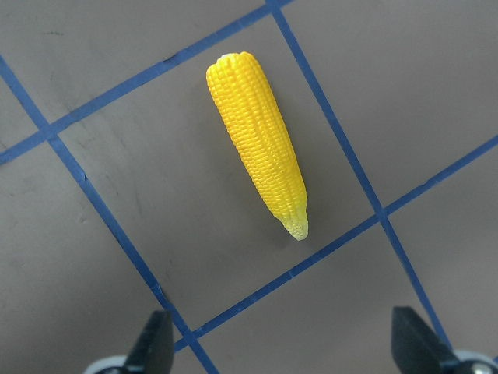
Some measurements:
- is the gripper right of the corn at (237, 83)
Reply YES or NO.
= YES
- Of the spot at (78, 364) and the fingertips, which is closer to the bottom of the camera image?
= the spot at (78, 364)
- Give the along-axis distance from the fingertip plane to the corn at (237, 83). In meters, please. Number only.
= 0.157
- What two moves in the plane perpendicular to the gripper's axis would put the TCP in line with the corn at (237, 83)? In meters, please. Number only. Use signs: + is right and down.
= [-0.024, -0.130]
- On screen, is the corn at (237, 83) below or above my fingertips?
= above
